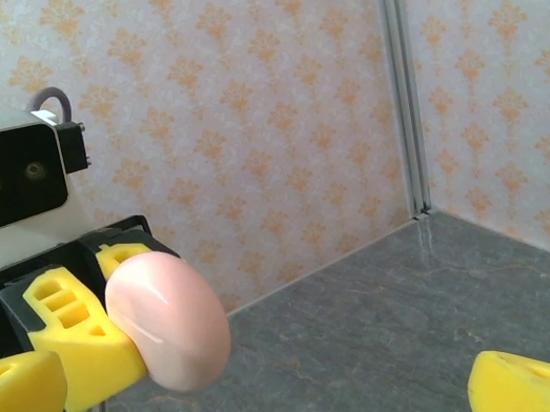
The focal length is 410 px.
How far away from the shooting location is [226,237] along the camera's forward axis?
774mm

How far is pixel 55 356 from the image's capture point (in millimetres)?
88

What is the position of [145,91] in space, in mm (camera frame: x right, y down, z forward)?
(-206, -181, 652)

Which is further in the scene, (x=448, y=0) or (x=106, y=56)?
(x=448, y=0)

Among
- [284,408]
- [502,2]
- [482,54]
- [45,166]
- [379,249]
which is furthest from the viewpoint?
[379,249]

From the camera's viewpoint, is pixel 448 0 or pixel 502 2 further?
pixel 448 0

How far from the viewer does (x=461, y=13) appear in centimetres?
66.9

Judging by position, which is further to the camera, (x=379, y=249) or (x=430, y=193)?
(x=430, y=193)

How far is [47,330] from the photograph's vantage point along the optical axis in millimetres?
137

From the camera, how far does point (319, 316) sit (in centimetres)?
65.8

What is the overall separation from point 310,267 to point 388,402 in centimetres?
40.3

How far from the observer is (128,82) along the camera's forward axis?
2.094 feet

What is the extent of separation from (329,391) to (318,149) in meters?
0.448

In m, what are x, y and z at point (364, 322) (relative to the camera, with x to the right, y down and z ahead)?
(0.135, 0.176, 0.620)

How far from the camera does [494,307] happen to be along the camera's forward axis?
57.7cm

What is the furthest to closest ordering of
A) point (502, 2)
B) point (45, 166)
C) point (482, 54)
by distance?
point (482, 54) > point (502, 2) > point (45, 166)

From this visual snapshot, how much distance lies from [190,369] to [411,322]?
533 millimetres

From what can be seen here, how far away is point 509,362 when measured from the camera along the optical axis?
0.271 ft

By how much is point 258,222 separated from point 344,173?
0.205m

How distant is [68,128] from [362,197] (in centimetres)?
74.2

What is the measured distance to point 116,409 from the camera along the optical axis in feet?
1.949

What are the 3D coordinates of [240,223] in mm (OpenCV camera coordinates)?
(-66, 33, 779)

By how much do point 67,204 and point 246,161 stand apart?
564 mm
